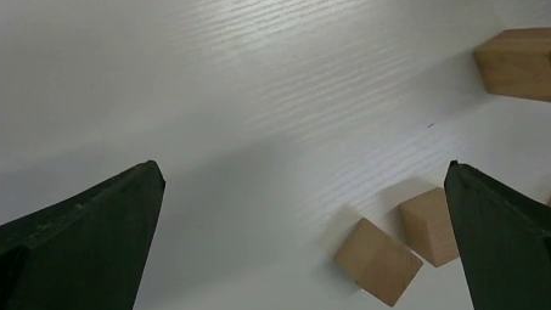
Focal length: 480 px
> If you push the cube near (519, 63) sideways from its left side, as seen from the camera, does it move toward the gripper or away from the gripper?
away from the gripper
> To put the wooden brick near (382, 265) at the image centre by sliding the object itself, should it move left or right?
left
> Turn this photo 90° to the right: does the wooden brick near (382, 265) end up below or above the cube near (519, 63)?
above
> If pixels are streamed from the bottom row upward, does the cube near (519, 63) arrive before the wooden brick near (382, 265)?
no
